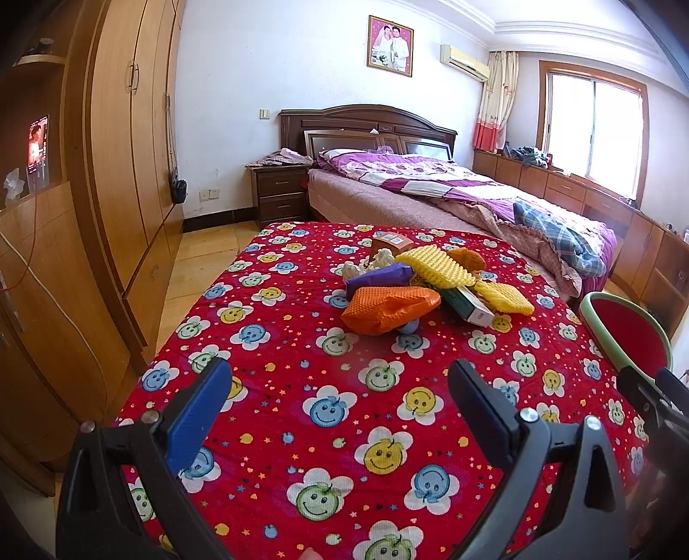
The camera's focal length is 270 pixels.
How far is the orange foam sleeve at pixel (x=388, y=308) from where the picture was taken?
About 23.7 cm
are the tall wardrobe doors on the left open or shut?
The tall wardrobe doors are shut.
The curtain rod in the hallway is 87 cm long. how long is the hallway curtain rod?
87 cm
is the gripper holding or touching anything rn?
No, the grippers in view don't appear to be holding anything.
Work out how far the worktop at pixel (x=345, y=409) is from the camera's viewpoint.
About 18.9 cm
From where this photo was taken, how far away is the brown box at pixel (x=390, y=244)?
About 34.1 cm
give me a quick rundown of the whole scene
It's a bedroom with a table in front covered by a red cloth printed with smiley flowers, and a small pile of colorful items sits on it. Behind it are a bed with a dark wood headboard, a nightstand and a window, with tall wooden cabinets on the left. Dark robot arms or grippers reach in from the bottom and right edges.
